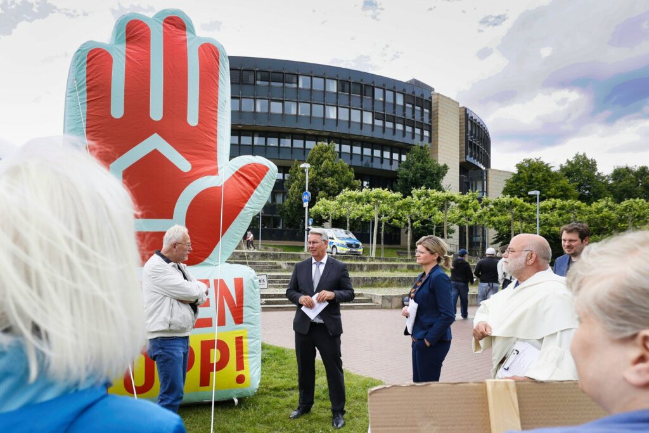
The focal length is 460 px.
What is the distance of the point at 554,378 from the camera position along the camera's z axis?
1.97 metres

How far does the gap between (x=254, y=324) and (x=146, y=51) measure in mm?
3308

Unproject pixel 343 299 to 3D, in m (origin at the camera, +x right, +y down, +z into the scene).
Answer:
(0.20, 0.87, 4.79)

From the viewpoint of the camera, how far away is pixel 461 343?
9227 mm

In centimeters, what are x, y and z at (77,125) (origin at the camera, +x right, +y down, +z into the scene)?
(-269, -99, 498)

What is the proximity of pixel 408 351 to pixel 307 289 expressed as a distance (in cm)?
437

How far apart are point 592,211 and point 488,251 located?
27.5 meters

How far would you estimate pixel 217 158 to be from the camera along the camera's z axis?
5.39m

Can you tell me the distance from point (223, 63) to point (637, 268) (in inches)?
212

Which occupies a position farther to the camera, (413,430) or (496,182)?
(496,182)

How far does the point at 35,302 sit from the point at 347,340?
9095mm

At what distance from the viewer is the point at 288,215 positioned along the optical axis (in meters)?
40.3

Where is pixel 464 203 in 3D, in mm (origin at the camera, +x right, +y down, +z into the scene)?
(9976, -946, 32594)

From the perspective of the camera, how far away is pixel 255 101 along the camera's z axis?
4353 cm

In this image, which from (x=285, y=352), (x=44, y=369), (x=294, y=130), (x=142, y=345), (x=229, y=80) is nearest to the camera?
(x=44, y=369)

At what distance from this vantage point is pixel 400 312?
45.8 ft

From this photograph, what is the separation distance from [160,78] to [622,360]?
5248 mm

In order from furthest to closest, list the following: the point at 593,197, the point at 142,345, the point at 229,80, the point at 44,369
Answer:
the point at 593,197 > the point at 229,80 > the point at 142,345 > the point at 44,369

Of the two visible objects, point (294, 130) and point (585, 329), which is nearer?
point (585, 329)

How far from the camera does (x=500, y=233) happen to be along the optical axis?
41.6m

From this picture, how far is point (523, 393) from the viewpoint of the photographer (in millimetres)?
1395

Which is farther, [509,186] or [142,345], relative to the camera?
[509,186]

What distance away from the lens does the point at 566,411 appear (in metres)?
1.37
